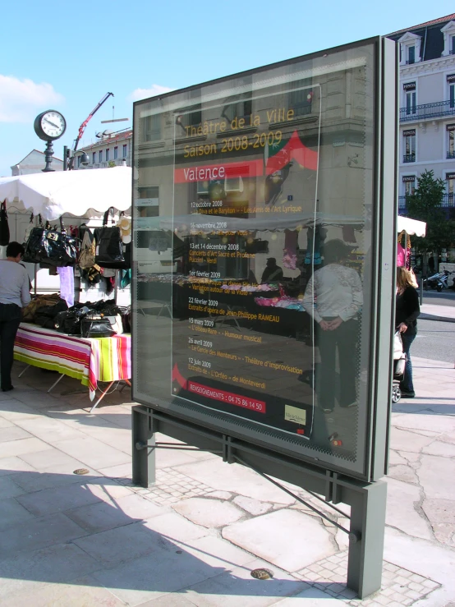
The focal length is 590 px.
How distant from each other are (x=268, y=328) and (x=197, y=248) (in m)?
0.84

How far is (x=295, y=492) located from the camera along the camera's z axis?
189 inches

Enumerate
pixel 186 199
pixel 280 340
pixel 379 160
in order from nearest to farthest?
1. pixel 379 160
2. pixel 280 340
3. pixel 186 199

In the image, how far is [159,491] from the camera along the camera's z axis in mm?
4703

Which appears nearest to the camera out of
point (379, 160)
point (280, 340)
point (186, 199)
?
point (379, 160)

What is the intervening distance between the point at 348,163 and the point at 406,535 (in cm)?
264

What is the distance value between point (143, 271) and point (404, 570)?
8.88ft

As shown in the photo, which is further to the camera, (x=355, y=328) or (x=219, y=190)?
(x=219, y=190)

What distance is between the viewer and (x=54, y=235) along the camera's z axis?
7926 mm

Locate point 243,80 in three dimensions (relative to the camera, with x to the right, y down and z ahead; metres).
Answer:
(0.10, -1.36, 3.58)

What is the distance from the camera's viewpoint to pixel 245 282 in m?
3.62

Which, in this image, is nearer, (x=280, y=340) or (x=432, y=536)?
(x=280, y=340)

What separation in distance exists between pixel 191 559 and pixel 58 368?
4.40m

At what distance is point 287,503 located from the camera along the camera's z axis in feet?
15.0

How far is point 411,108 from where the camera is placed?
4888 centimetres

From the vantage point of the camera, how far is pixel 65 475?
501 cm

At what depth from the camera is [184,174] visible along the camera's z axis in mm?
4047

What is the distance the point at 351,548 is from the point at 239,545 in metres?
0.88

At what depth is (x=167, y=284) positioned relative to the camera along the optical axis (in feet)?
14.0

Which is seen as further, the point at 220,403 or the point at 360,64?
the point at 220,403

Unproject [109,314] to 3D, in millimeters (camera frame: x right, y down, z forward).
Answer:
(-1522, 138, 7574)

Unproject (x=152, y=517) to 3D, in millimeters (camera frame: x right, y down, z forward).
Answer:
(-540, 1542, 4219)

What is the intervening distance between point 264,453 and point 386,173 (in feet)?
5.84
